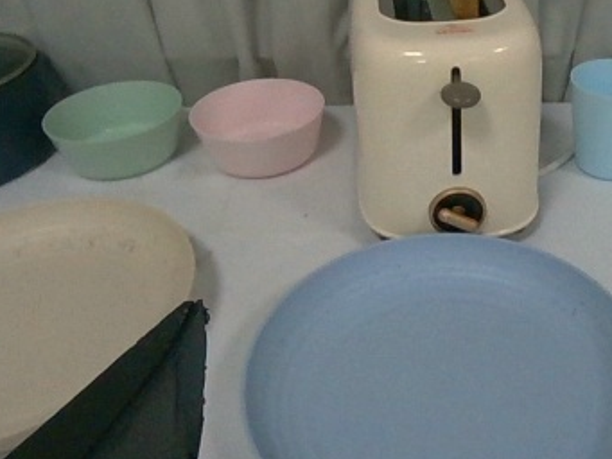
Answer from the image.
[INFO] tool-frame up/down offset to the blue plate located at x=447, y=388 (m): down: 0.257
[INFO] the blue plate located at x=447, y=388 distance along gripper axis (m): 0.210
